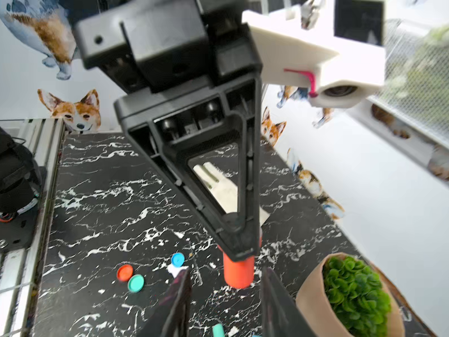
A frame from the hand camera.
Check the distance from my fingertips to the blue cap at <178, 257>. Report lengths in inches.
Approximately 13 inches
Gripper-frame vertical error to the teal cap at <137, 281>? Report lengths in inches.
10 inches down
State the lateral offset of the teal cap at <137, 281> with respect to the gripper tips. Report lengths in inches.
7 inches to the left
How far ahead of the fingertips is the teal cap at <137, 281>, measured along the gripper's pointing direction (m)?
Approximately 0.17 metres
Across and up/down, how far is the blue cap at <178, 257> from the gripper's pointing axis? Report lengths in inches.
4 inches to the left, then 10 inches down
